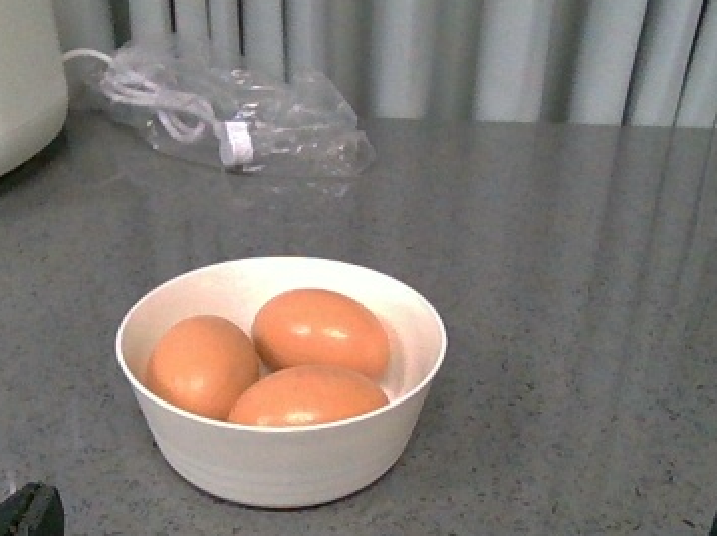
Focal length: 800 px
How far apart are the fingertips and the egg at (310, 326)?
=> Approx. 211mm.
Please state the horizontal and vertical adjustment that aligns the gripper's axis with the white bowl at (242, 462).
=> Left by 30mm, then down by 95mm.
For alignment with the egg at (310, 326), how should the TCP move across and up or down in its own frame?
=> Left by 8mm, then down by 84mm.
